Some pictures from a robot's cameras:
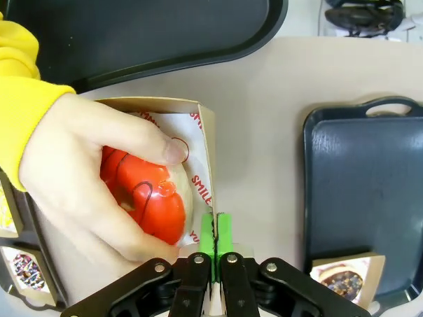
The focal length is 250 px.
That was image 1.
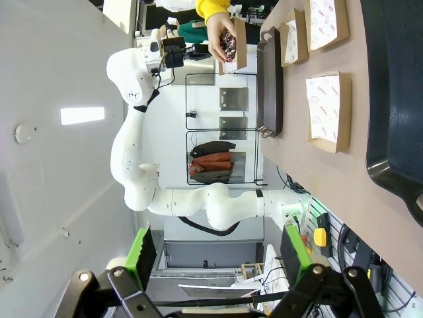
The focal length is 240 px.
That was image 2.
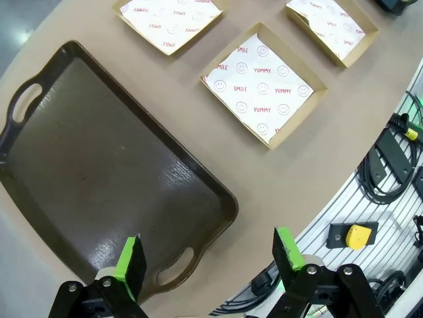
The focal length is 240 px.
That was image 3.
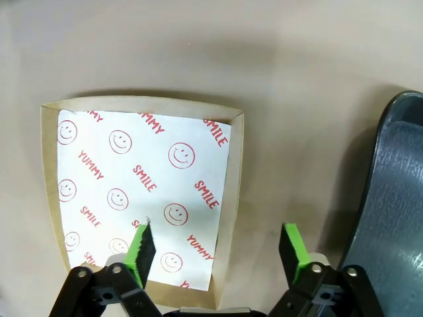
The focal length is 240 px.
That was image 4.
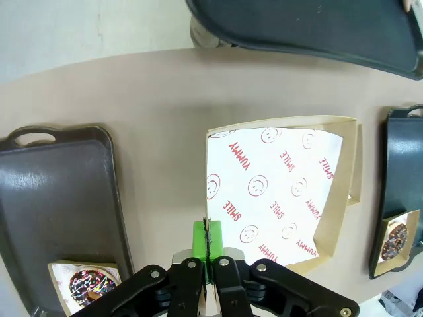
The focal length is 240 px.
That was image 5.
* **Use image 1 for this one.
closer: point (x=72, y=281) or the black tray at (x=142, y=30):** black tray at (x=142, y=30)
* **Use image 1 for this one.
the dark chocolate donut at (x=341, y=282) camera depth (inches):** 13
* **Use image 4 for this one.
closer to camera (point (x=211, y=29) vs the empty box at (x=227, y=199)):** point (x=211, y=29)
